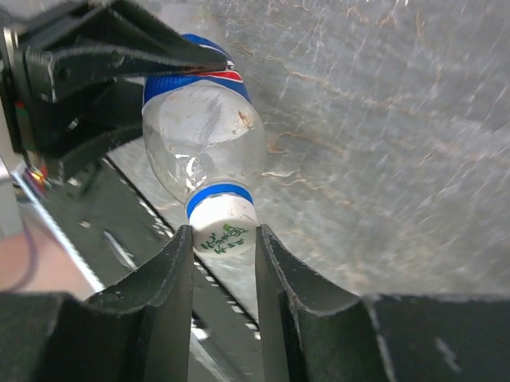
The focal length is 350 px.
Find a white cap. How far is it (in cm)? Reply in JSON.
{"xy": [222, 219], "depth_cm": 14.4}
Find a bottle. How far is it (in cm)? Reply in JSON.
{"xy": [204, 127], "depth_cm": 18.1}
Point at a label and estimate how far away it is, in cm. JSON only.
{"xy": [159, 83], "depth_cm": 20.7}
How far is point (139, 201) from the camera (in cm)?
39.1
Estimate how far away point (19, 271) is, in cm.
47.2
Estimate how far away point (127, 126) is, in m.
0.223
